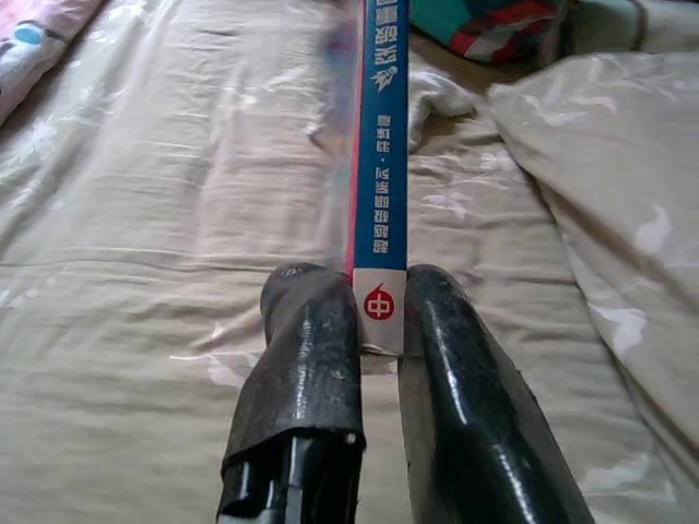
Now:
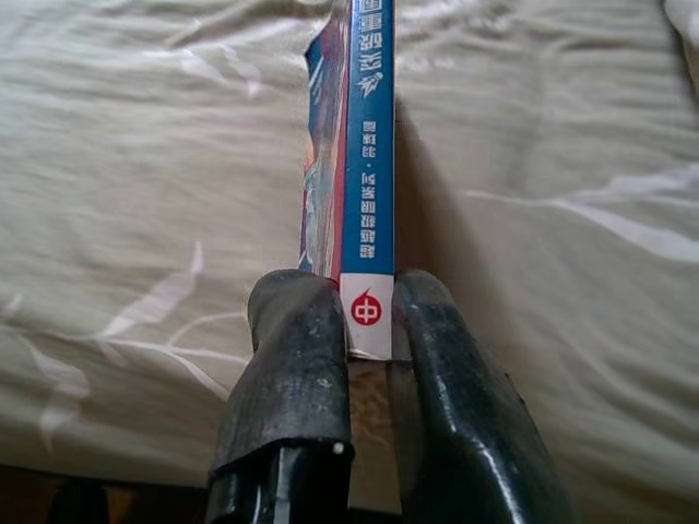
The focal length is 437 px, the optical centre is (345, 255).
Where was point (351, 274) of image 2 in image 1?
moved
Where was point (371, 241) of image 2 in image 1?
moved
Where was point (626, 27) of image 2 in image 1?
[562, 323]
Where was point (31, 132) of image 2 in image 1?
[65, 457]
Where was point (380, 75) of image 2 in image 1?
moved
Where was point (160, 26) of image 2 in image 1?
[184, 330]
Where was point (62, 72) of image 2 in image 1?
[94, 384]
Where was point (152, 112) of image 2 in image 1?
[186, 426]
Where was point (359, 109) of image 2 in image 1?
moved
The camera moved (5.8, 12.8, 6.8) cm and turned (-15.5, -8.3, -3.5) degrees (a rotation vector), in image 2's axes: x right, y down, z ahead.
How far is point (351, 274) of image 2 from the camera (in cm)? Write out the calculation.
In image 1: it moved, so can't triangulate
Depth ≈ 9.0 cm
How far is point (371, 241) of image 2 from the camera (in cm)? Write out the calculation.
In image 1: it moved, so can't triangulate
Depth ≈ 9.2 cm
